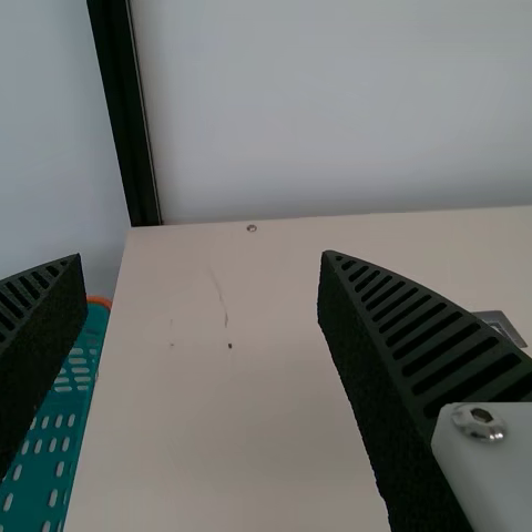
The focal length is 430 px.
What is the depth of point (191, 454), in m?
0.349
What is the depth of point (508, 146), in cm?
61.0
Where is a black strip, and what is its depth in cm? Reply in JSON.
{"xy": [111, 17], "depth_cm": 45.7}
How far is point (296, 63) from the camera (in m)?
0.533
